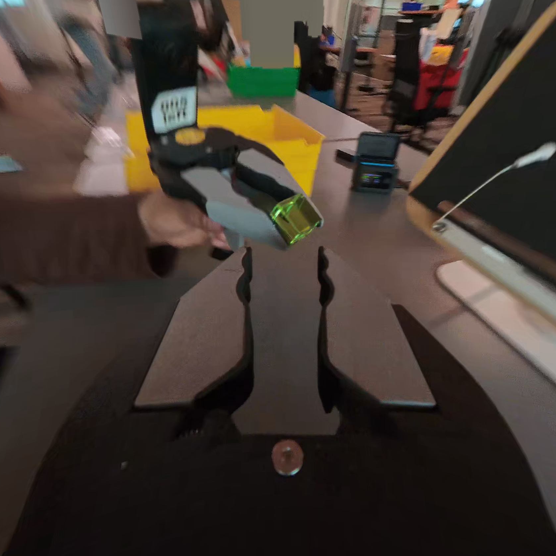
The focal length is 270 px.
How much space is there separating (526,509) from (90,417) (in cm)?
8.7

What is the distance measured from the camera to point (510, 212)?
21.4 centimetres

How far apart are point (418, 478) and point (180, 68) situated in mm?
261

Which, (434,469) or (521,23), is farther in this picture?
(521,23)

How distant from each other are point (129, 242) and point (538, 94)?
39.9 cm

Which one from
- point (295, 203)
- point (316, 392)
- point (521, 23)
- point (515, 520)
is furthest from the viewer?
point (521, 23)

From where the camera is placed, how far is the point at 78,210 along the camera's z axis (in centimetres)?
28.3

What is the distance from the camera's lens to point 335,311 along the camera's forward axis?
9.1 cm

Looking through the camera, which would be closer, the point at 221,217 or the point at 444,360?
the point at 444,360

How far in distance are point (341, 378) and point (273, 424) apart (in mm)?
166

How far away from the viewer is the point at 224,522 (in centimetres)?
4.3

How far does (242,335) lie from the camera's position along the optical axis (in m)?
0.081

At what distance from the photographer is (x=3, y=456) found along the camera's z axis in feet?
0.644

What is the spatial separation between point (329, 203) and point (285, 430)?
0.367 metres

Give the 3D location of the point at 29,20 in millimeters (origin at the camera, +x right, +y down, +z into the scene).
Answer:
(-3930, -4101, 4299)

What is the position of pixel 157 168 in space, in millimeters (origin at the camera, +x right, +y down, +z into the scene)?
(-91, -85, 207)

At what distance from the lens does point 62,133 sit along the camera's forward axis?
3093 mm

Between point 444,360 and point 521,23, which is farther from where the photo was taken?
point 521,23

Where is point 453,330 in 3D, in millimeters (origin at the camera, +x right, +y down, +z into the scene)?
(183, 53, 270)

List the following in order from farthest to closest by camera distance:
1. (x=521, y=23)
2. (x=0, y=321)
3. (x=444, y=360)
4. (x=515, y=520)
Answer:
(x=0, y=321) → (x=521, y=23) → (x=444, y=360) → (x=515, y=520)

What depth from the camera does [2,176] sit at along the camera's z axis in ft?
7.492

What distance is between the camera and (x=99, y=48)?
102.13 inches

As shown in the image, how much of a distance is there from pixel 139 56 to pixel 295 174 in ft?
0.923
